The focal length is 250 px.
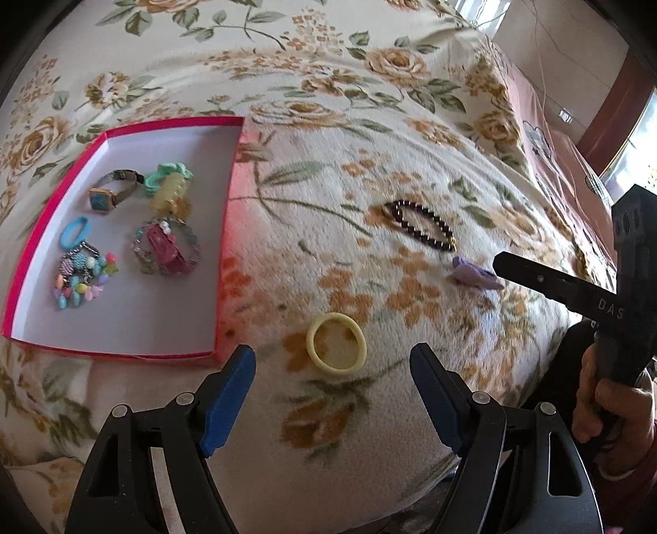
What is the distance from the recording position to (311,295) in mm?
173

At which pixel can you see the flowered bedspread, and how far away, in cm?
(411,164), 30.4 cm

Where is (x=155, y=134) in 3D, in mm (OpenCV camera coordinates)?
(-234, -193, 230)

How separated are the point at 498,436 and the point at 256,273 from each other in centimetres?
16.9

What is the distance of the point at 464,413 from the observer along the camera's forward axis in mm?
65

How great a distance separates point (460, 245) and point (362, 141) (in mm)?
189

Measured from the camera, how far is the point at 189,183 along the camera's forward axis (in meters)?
0.209

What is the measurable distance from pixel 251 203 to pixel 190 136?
0.161 metres

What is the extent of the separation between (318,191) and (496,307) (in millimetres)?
204

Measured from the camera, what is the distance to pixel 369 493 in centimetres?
11.4

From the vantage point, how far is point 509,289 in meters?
0.218

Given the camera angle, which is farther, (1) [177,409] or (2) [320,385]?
(2) [320,385]

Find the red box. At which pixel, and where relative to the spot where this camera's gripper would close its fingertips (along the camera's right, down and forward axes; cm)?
[205, 287], offset (-8.9, -3.1, 3.1)

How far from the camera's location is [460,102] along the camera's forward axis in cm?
50.4

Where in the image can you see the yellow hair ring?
[336, 340]

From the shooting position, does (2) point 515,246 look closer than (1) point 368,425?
No

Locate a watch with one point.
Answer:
(108, 193)

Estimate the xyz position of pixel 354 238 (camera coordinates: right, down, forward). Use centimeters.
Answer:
(1.7, -3.7, 21.4)

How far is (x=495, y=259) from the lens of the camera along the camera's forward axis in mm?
163

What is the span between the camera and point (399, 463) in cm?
12.5

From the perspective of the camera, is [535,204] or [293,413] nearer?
[293,413]
